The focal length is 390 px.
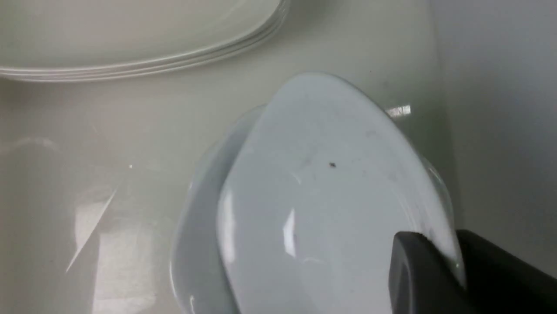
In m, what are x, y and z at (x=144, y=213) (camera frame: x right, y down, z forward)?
(-0.100, 0.038, 0.290)

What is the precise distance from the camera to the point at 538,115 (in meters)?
0.252

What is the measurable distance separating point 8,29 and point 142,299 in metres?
0.215

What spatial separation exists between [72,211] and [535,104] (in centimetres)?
33.3

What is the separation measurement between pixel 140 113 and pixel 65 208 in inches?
3.64

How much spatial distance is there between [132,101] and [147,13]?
0.065 meters

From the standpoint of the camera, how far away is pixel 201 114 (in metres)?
0.287

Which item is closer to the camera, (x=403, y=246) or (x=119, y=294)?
(x=403, y=246)

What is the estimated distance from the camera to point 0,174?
306 mm

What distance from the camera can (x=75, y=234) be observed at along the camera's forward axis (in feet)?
0.973

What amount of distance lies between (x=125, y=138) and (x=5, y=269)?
0.447 feet

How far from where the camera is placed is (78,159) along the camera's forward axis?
301 millimetres

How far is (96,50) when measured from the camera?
277mm

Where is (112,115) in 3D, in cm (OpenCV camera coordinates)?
(-12.8, -3.5, 29.9)

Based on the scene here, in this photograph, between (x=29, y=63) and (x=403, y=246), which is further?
(x=29, y=63)

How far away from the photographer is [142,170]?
0.293 metres

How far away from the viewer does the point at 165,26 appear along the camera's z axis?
10.83 inches

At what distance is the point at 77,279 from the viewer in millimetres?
294

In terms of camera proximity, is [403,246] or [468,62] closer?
[403,246]

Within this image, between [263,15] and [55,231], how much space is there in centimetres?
22.2

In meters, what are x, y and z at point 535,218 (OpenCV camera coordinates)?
(0.161, 0.036, 0.248)
